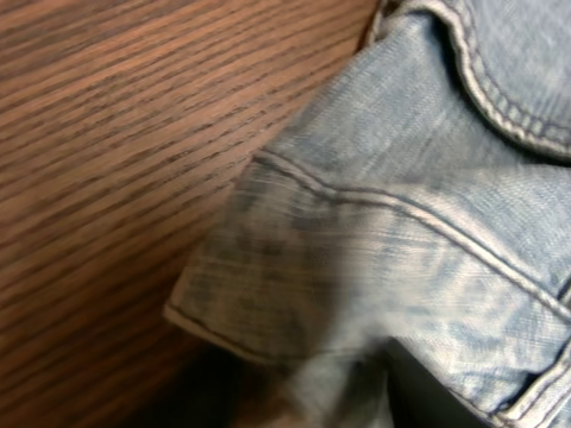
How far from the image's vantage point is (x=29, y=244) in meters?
0.097

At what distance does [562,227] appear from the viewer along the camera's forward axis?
0.098 meters

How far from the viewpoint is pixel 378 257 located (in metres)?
0.092

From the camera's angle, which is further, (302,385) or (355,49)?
(355,49)

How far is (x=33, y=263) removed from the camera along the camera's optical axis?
0.318ft

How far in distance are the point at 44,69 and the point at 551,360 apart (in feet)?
0.499

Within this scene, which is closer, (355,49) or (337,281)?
(337,281)

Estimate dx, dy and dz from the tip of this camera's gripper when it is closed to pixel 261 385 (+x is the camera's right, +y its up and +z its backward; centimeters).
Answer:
(-1.2, -0.9, -0.2)

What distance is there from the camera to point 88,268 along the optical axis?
0.099 metres

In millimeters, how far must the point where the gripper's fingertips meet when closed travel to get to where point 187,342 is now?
31

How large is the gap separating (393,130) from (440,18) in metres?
0.035

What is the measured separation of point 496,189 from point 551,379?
5.4cm

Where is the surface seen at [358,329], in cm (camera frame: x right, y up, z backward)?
(1.7, -2.7, -9.0)

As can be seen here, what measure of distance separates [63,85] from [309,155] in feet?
0.211

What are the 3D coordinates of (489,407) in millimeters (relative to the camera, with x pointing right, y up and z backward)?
(55, -52, -99)

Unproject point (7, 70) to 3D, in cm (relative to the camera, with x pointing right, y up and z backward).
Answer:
(-6.8, 3.5, -9.9)

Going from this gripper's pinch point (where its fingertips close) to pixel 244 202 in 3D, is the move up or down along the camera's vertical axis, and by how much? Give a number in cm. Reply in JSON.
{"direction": "up", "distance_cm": 3.7}

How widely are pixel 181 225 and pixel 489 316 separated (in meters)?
0.083

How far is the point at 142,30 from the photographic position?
10.4cm

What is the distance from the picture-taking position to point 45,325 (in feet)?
0.316

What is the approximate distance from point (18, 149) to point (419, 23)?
0.109 metres

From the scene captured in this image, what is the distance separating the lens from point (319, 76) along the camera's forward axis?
0.360 ft

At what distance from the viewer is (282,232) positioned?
96 millimetres

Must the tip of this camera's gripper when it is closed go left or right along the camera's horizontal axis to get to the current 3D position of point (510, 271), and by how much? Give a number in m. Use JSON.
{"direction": "right", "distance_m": 0.052}
